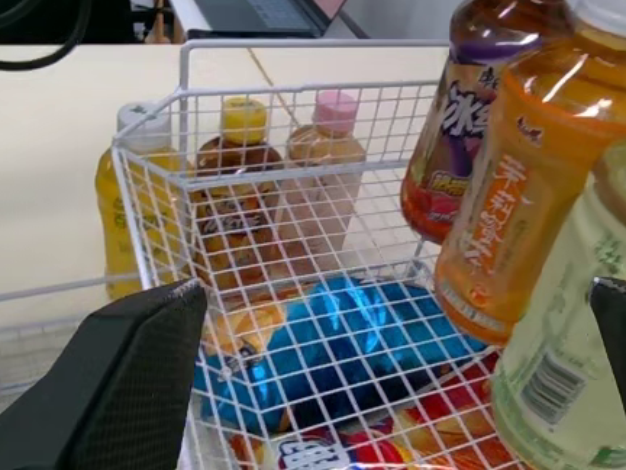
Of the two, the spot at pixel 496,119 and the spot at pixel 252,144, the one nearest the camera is the spot at pixel 496,119.
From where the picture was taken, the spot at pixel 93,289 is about 42 cm away.
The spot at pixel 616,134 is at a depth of 17 cm.
